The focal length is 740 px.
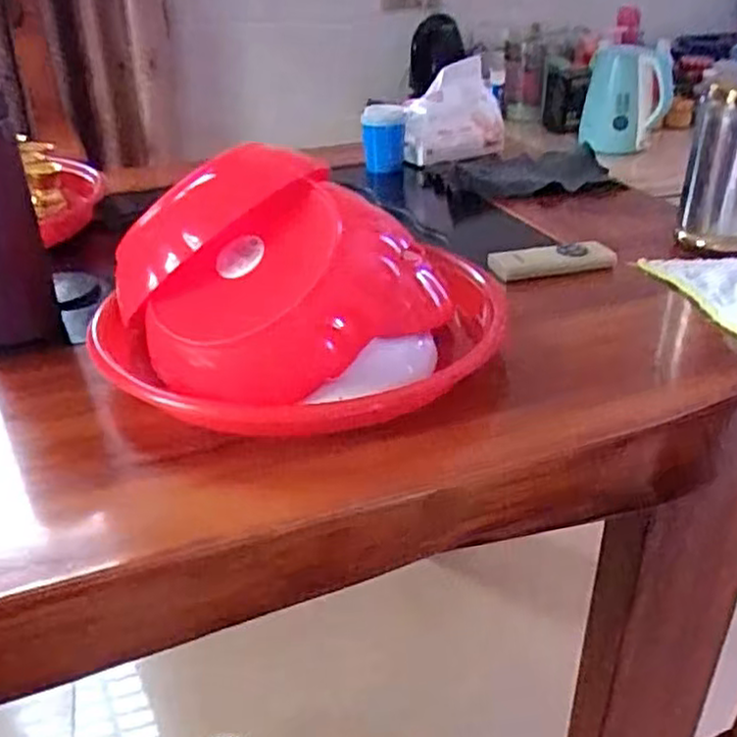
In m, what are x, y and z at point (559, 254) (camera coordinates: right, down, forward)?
(0.165, -0.099, 0.643)

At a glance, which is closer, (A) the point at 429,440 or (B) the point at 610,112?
(A) the point at 429,440

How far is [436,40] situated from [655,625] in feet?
4.743

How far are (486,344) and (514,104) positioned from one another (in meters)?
1.494

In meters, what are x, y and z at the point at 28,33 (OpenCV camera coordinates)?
(-0.688, -0.678, 1.505)

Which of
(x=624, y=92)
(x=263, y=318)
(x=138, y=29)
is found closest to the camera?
(x=263, y=318)

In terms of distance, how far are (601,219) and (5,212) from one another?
58.1 centimetres

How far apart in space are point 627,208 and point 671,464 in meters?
0.433

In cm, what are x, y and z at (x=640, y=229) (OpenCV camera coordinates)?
(28.5, -14.5, 77.9)

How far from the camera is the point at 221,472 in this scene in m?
0.433

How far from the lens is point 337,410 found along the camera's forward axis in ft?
1.395

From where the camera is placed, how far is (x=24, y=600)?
34.8 cm

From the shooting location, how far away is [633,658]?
78.8cm

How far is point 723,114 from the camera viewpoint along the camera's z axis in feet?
1.967

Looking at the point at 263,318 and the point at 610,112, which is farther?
the point at 610,112

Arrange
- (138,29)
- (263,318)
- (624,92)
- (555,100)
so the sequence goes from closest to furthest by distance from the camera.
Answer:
1. (263,318)
2. (624,92)
3. (555,100)
4. (138,29)

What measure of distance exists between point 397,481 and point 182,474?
0.125 m

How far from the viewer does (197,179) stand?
0.479 meters

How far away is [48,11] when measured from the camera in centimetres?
154.0

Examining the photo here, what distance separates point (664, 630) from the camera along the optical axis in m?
0.771

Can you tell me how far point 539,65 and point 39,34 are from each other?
1.076 metres

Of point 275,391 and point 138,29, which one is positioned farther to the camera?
point 138,29

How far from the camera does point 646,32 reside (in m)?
2.014
